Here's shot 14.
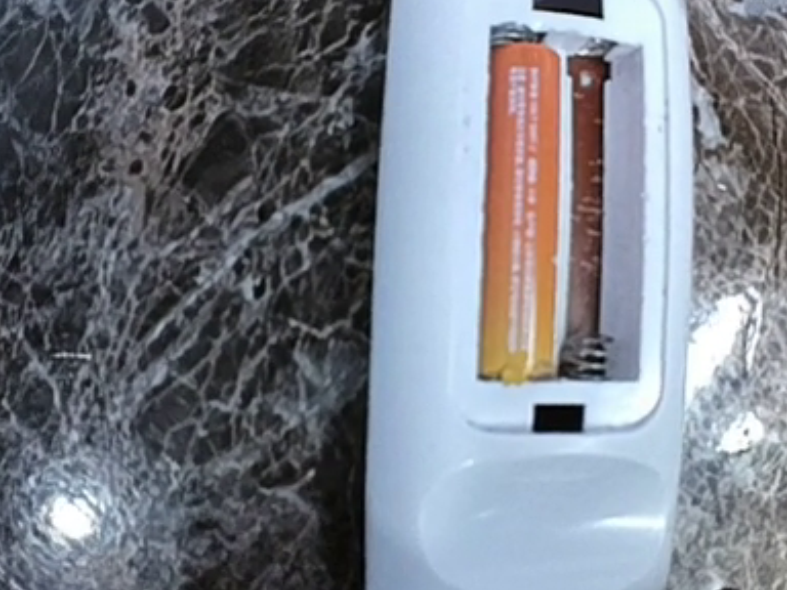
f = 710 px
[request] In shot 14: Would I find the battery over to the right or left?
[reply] right
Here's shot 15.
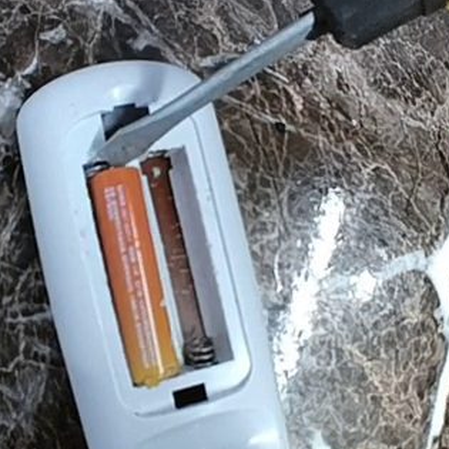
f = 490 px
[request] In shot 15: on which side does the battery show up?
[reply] left
